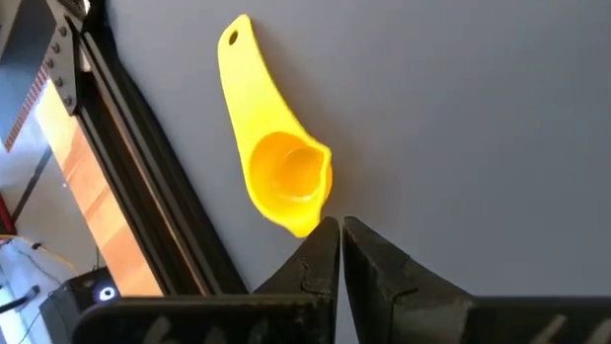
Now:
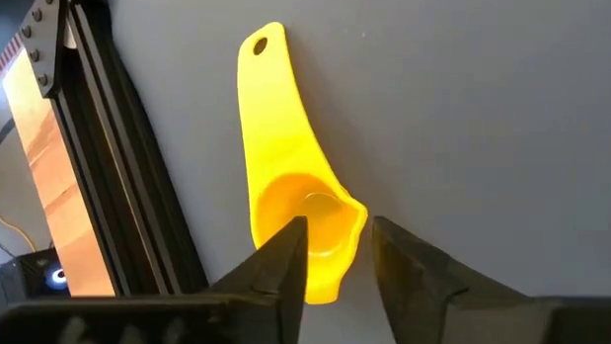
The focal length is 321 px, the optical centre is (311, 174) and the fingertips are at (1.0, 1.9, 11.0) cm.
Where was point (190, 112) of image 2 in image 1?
[189, 105]
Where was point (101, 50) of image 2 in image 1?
[111, 69]
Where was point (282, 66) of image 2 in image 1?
[252, 50]
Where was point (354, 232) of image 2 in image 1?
[324, 169]
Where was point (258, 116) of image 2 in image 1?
[237, 93]
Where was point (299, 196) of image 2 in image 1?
[281, 153]
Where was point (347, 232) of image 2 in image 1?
[321, 173]
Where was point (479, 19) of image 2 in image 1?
out of view
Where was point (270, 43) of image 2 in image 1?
[241, 33]
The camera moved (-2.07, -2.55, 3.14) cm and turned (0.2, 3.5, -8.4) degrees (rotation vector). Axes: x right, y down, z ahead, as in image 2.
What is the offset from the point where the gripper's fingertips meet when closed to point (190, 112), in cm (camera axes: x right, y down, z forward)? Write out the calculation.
Match in image 1: (189, 105)
Lens distortion: small
Corrected for the turn = (189, 105) rotated by (-0.2, -3.5, 8.4) degrees = (178, 86)
Shift in y = 86 − 112 = -26 px
Pixels from centre = 86 − 174 = -88 px
Depth = (focal length × move down − pixels from centre × move ahead) / shift = (321 × (-2.55) − (-88) × 3.14) / (-26) = (-818.55 − (-276.32)) / (-26) = -542.23 / (-26) = 20.9 cm
Right of the camera = (x − centre x) × depth / focal length = (190 − 311) × 20.9 / 321 = -7.9 cm
Down from the camera = (y − centre y) × depth / focal length = (112 − 174) × 20.9 / 321 = -4.0 cm
From the fingertips = (right, down, depth) − fingertips = (-7.9, -4.0, 20.9) − (1.0, 1.9, 11.0) = (-8.9, -5.9, 9.9) cm
Is that point where the fingertips would close? no
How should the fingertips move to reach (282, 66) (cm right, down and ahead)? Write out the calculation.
Match in image 1: (252, 50)
Lens distortion: small
Corrected for the turn = (252, 50) rotated by (-0.2, -3.5, 8.4) degrees = (251, 41)
Shift in x = 251 − 282 = -31 px
Pixels from centre = 251 − 311 = -60 px
Depth = (focal length × move right − pixels from centre × move ahead) / shift = (321 × (-2.07) − (-60) × 3.14) / (-31) = (-664.47 − (-188.4)) / (-31) = -476.07 / (-31) = 15.4 cm
Right of the camera = (x − centre x) × depth / focal length = (282 − 311) × 15.4 / 321 = -1.4 cm
Down from the camera = (y − centre y) × depth / focal length = (66 − 174) × 15.4 / 321 = -5.2 cm
From the fingertips = (right, down, depth) − fingertips = (-1.4, -5.2, 15.4) − (1.0, 1.9, 11.0) = (-2.4, -7.1, 4.4) cm
Is that point where the fingertips would close? no
